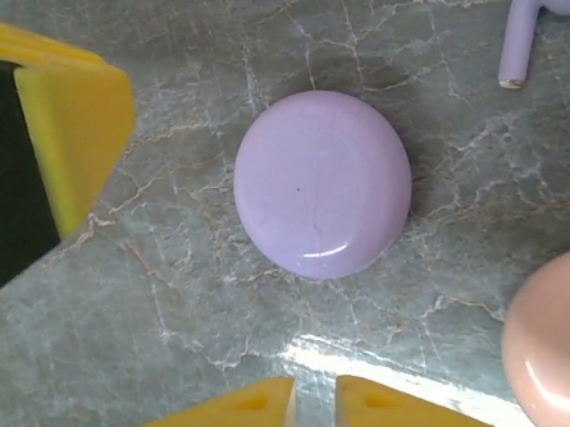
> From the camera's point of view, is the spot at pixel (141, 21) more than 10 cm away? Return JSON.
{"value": true}
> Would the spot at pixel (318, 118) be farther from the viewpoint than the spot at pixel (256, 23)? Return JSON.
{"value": false}
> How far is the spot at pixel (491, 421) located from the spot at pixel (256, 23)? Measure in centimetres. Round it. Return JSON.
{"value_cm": 13}
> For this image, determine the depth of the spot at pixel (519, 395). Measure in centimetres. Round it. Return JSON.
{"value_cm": 11}
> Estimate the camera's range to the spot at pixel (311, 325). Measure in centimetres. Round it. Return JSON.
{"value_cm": 15}
